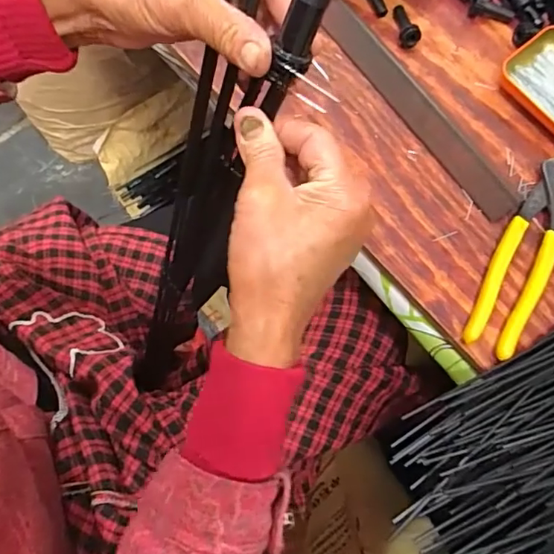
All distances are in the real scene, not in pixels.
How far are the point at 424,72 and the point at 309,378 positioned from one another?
0.933ft

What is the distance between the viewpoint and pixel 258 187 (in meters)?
0.267

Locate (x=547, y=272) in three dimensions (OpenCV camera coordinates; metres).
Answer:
(0.204, -0.003, 0.381)

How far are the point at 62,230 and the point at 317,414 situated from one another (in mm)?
321

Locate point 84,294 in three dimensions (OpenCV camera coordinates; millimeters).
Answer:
(-185, 17, 502)

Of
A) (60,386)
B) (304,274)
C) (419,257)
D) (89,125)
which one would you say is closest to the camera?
(304,274)

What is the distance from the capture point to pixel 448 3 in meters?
0.460

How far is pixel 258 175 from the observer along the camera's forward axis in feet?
0.894

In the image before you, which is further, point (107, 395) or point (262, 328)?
point (107, 395)

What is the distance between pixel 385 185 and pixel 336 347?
152 millimetres

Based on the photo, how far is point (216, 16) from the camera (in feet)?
0.871

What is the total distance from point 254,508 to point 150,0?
0.863 feet

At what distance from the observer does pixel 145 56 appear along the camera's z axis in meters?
1.025

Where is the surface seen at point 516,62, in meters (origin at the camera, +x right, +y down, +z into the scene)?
(0.211, -0.190, 0.444)

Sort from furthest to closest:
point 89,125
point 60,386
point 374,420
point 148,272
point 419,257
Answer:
point 89,125 > point 148,272 > point 374,420 > point 60,386 > point 419,257

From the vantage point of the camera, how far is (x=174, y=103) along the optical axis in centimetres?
121.2

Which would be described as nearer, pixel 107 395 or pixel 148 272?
pixel 107 395

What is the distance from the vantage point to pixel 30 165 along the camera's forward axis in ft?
4.167

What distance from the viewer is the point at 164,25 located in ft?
0.883

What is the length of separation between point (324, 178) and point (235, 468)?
0.500ft

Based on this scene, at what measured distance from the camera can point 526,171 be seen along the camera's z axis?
0.413 metres

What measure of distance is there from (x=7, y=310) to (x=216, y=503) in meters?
0.298

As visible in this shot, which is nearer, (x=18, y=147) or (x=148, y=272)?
(x=148, y=272)
